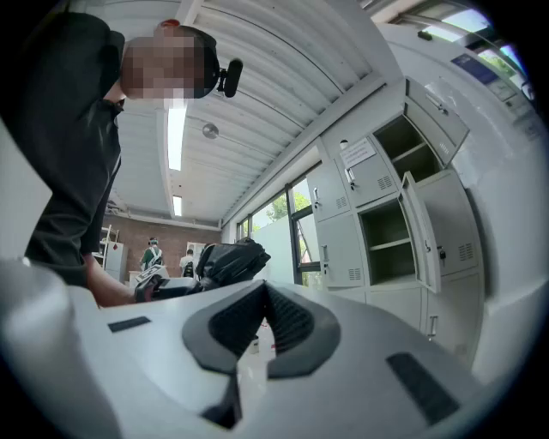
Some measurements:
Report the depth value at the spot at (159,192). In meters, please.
2.79 m

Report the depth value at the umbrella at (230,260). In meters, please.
0.23 m

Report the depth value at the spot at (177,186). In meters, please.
2.79 m

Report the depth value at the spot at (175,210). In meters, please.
3.21 m

